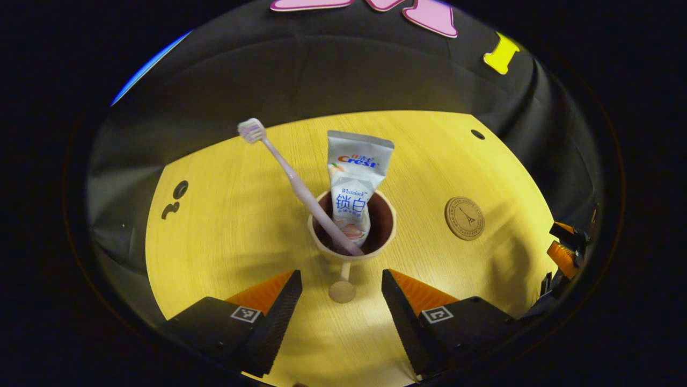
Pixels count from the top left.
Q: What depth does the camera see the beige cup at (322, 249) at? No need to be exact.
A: 13 centimetres
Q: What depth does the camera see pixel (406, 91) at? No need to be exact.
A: 32 centimetres
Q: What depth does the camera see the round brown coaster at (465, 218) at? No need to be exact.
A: 25 centimetres
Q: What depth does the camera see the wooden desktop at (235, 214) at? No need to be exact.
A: 24 centimetres
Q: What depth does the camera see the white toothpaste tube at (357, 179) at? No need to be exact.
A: 13 centimetres
